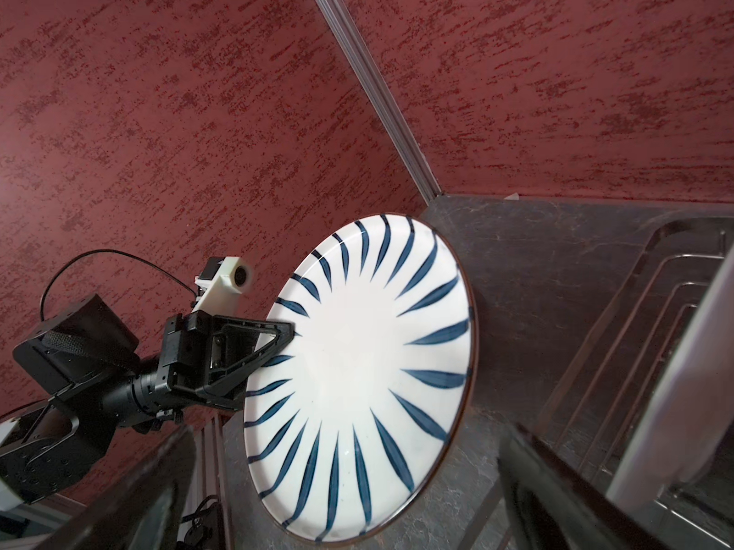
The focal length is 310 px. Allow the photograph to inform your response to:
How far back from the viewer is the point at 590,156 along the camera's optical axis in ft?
1.58

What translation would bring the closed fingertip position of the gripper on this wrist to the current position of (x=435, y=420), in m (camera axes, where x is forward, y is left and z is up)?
(0.057, -0.041, -0.017)

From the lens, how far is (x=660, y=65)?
353 mm

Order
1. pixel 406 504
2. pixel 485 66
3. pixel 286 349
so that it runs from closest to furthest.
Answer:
pixel 406 504, pixel 286 349, pixel 485 66

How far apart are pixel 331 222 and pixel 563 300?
0.48m

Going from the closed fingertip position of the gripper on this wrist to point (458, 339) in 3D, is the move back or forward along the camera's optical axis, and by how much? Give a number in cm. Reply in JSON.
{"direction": "forward", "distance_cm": 6.5}

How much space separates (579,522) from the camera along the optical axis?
66 millimetres

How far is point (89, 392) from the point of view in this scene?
266 millimetres

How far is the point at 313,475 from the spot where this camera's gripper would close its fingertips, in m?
0.12

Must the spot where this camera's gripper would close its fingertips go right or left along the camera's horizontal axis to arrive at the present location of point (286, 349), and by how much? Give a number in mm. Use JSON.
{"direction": "left", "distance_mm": 63}

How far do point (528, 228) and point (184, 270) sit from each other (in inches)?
25.16

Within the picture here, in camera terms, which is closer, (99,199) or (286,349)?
(286,349)

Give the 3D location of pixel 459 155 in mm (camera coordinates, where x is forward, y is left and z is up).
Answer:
(681, -196, 244)

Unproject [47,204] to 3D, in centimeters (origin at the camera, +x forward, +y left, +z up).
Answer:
(46.6, 53.0, 11.0)

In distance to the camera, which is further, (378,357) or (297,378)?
(297,378)

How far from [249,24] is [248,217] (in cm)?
33.7

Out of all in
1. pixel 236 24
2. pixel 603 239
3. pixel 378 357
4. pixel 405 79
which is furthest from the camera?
pixel 405 79

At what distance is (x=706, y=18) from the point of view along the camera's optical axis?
0.31 metres

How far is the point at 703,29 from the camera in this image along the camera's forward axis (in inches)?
12.36

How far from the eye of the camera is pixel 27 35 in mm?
413

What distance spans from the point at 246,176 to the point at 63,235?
324 mm

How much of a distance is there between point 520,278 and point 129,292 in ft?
2.24

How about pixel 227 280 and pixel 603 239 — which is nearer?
pixel 227 280

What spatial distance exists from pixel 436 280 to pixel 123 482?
15.9 centimetres

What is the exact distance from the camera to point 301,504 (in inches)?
7.26

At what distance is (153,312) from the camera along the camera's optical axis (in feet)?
1.91

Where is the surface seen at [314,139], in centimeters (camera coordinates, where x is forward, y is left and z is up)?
(65.9, 11.7, 27.8)
